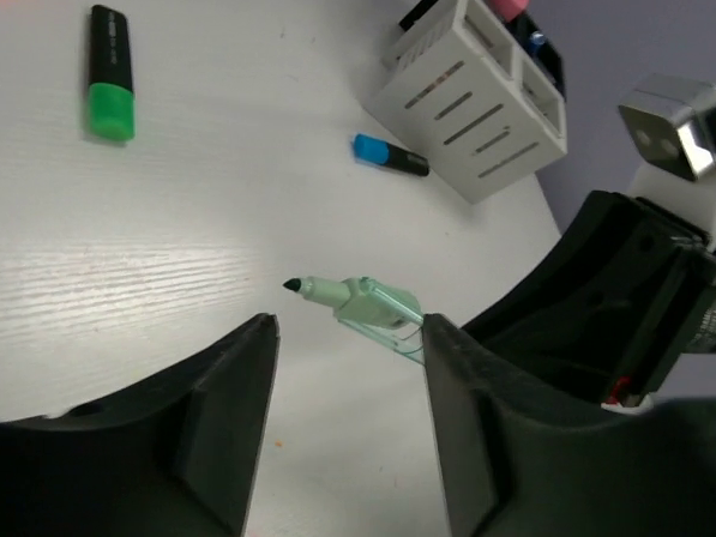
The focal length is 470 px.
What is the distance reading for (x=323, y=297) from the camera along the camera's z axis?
20.4 centimetres

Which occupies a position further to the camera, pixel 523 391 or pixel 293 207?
pixel 293 207

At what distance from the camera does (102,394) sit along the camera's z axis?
9.92 inches

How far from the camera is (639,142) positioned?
0.734 feet

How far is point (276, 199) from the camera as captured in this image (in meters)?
0.382

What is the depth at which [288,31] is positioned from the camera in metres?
0.475

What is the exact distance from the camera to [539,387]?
86 mm

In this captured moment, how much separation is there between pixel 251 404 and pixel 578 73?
817 millimetres

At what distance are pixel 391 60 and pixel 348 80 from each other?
0.093m

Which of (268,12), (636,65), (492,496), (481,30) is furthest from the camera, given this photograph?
(636,65)

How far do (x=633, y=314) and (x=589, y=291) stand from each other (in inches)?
0.90

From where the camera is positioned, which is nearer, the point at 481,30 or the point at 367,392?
the point at 367,392

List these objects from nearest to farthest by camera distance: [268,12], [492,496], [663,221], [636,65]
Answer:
[492,496] < [663,221] < [268,12] < [636,65]

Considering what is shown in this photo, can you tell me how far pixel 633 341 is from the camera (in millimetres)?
220

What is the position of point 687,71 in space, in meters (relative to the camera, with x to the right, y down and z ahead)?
(0.460, -0.275, 0.642)

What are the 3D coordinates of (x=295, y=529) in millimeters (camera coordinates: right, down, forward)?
(-39, 164, 293)

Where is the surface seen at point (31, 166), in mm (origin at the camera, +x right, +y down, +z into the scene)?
(-188, -59, 271)

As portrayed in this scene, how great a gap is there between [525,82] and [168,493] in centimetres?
57.1

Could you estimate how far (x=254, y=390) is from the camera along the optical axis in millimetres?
128

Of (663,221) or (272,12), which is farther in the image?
(272,12)

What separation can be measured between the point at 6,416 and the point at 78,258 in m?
0.090

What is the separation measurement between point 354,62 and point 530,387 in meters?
0.515

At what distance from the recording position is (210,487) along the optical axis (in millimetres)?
92
